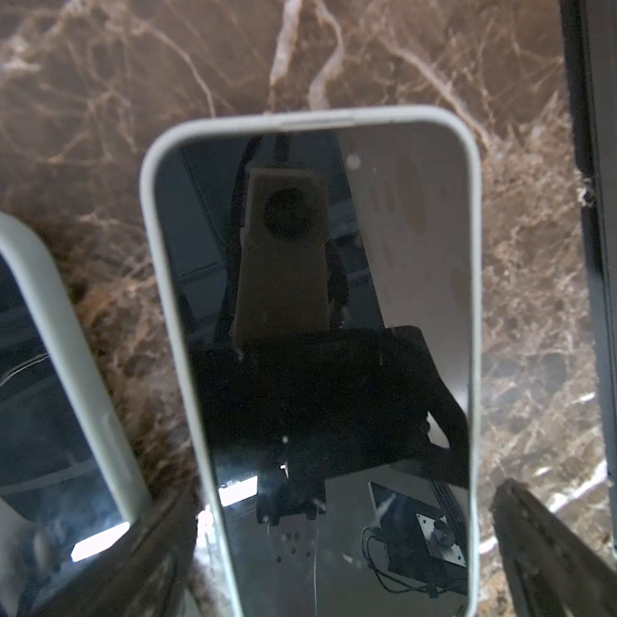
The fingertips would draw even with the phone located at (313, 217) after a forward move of 1.4 centimeters.
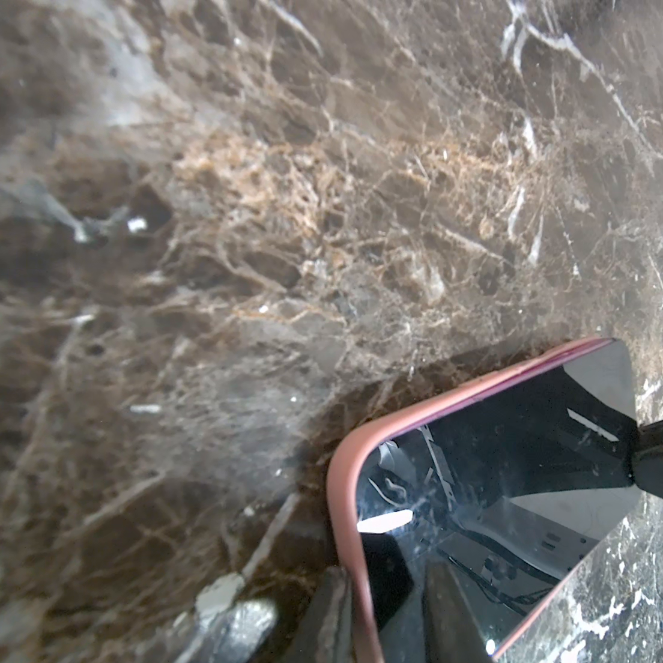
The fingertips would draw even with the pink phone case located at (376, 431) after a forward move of 1.8 centimeters.
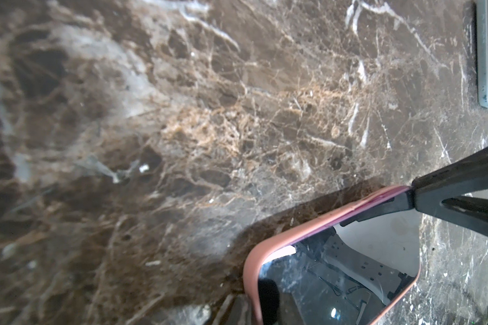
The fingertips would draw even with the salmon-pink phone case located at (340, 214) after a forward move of 4.4 centimeters.
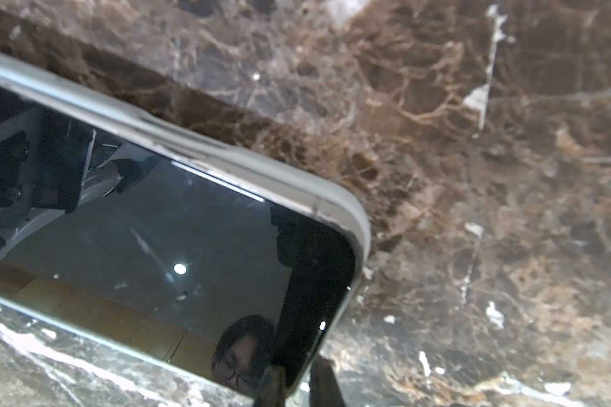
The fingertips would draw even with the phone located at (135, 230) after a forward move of 1.2 centimeters.
